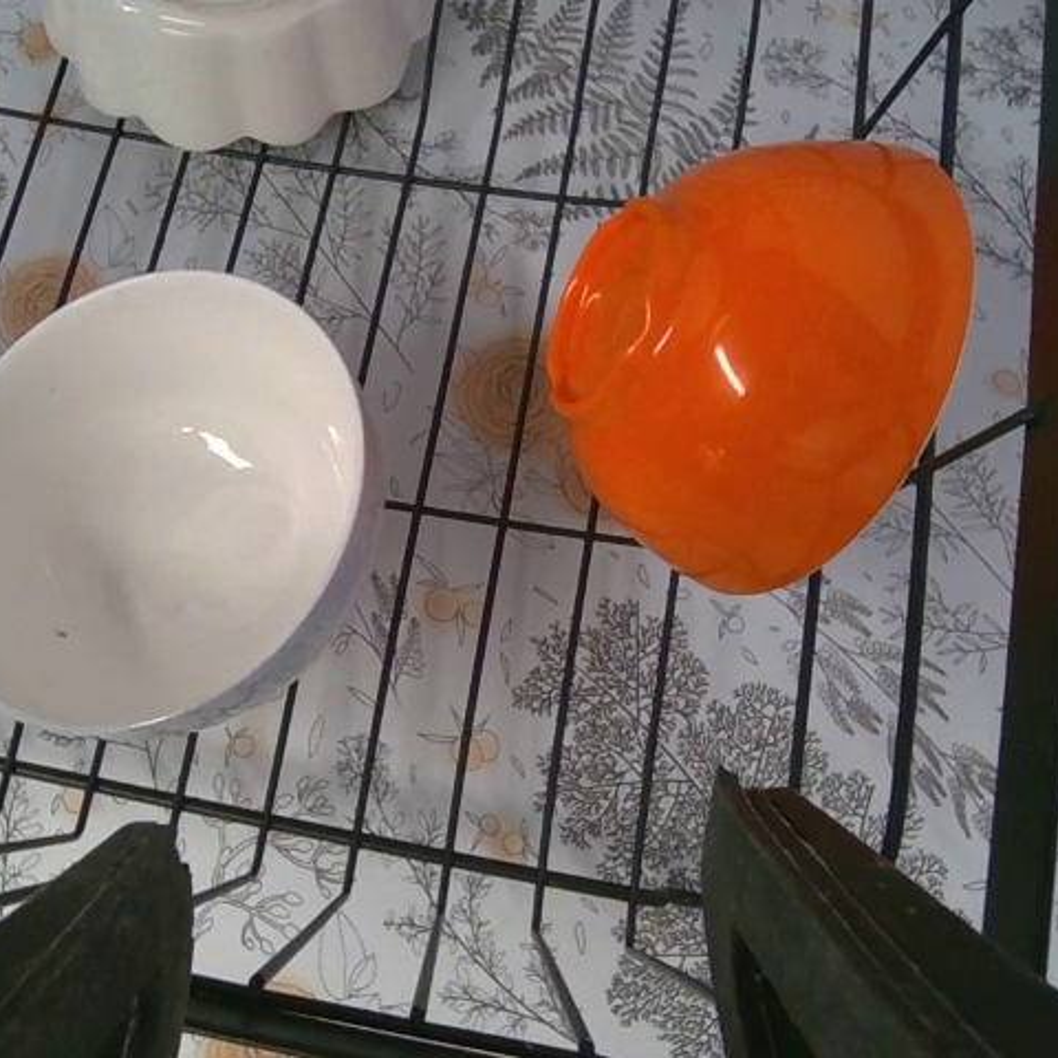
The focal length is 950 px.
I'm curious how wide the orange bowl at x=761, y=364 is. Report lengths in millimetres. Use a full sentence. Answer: From the image, the width of the orange bowl at x=761, y=364 is estimated at 94 mm.
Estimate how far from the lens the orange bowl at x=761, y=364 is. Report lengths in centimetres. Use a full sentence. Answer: From the viewpoint of this photo, the orange bowl at x=761, y=364 is 20.1 cm away.
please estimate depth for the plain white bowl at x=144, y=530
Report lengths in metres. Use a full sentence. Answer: Measured from the camera, the plain white bowl at x=144, y=530 is 0.280 m away.
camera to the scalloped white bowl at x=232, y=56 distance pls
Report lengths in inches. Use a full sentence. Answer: Relative to the camera, the scalloped white bowl at x=232, y=56 sits at a depth of 11.6 in.
